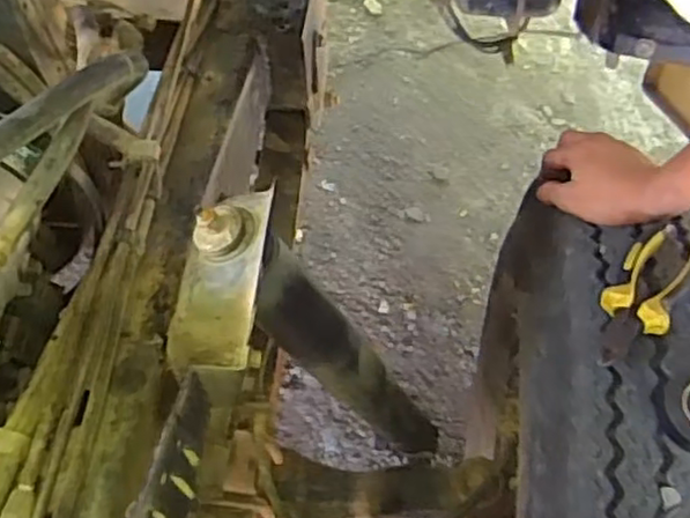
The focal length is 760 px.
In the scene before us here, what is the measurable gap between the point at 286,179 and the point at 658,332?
2.111 ft

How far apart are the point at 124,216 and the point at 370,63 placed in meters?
1.169

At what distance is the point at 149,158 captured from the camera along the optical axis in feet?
2.389

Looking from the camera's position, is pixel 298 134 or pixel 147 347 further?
pixel 298 134

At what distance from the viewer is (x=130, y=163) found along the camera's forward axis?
0.733 m

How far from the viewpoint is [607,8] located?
79.6 cm

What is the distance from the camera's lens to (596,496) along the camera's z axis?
0.555 m

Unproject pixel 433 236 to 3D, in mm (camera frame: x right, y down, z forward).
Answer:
(175, -45, 1514)

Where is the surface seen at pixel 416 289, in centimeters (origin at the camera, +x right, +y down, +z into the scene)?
(13.6, 5.8, 146.4)

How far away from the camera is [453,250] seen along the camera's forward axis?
150.0 centimetres

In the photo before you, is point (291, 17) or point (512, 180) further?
point (512, 180)

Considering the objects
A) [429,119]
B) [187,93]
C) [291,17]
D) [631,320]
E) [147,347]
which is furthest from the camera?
[429,119]

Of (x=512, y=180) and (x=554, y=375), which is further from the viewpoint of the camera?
(x=512, y=180)

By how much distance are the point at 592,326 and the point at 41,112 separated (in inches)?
17.55

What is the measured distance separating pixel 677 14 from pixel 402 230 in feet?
2.709

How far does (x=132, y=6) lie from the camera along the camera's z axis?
1.017 m

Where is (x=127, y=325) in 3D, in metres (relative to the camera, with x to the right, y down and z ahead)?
(-0.195, 0.059, 0.682)

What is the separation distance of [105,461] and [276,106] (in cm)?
65.5

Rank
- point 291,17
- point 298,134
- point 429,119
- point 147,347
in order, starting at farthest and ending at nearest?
1. point 429,119
2. point 298,134
3. point 291,17
4. point 147,347

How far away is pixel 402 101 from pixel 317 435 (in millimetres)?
755

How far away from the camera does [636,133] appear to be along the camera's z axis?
1614 millimetres

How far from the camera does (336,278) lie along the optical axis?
1479 millimetres

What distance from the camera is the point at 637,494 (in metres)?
0.548
